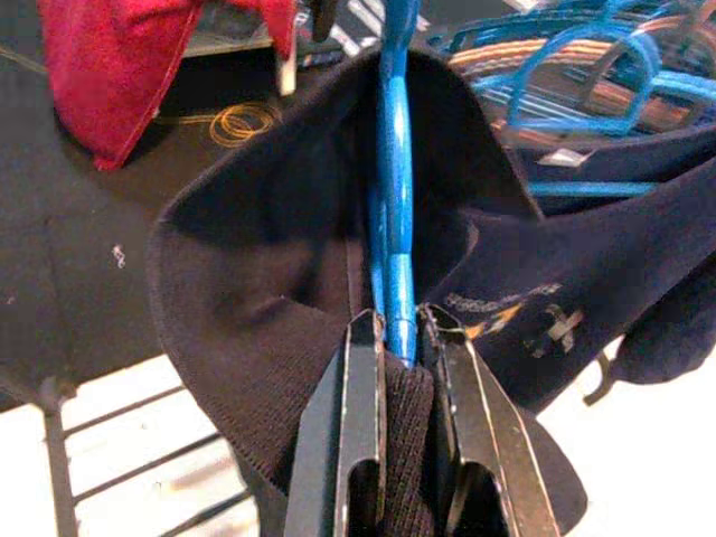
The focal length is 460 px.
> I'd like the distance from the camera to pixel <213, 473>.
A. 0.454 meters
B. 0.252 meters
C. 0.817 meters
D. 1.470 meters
C. 0.817 meters
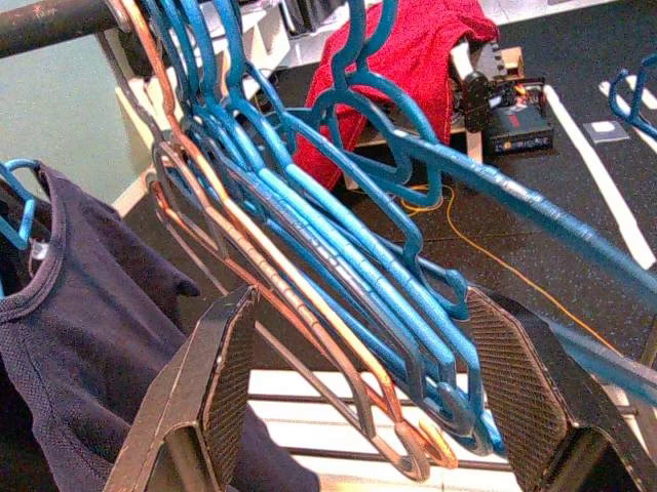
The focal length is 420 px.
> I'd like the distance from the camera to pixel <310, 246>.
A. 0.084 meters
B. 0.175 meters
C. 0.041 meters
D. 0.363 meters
B. 0.175 meters
